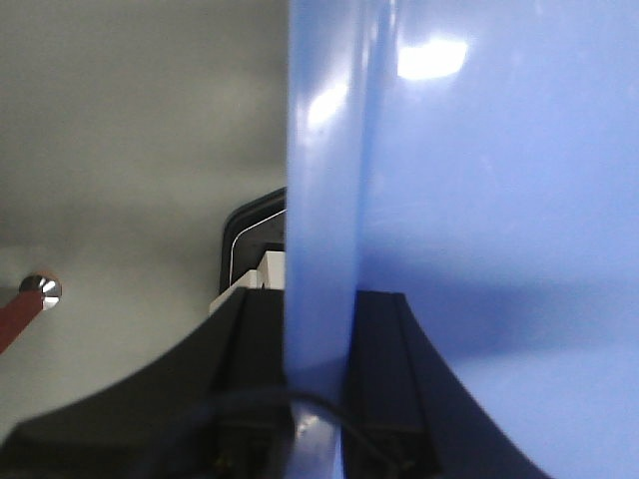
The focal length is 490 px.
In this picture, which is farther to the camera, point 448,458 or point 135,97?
point 135,97

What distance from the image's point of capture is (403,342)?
0.092m

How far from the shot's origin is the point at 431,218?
128 mm

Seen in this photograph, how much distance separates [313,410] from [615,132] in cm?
9.9

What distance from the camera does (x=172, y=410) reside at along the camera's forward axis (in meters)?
0.068

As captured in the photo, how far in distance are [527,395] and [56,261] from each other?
3.540ft

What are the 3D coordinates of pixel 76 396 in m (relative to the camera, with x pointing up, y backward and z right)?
(-0.422, -1.167, -0.544)

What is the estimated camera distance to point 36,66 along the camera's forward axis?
3.089 ft

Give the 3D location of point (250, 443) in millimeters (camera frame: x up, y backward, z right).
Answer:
(-36, -79, -9)

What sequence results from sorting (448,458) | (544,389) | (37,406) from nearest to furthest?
1. (448,458)
2. (544,389)
3. (37,406)

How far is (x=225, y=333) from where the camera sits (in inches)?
3.41

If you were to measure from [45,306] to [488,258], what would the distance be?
1225mm

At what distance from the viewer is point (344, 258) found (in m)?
0.095

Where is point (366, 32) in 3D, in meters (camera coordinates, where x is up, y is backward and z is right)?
(0.038, -0.101, 0.012)

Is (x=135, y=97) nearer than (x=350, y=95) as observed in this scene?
No

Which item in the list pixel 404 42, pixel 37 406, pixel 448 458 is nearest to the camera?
pixel 448 458

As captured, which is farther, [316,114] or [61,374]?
[61,374]

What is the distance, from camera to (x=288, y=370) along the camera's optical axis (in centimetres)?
8.9

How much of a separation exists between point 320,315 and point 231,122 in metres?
0.923

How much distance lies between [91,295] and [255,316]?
1045 millimetres

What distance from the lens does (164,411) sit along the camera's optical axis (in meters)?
0.068

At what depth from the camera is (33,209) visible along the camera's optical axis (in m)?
0.998

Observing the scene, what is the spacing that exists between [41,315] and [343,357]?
1260 millimetres
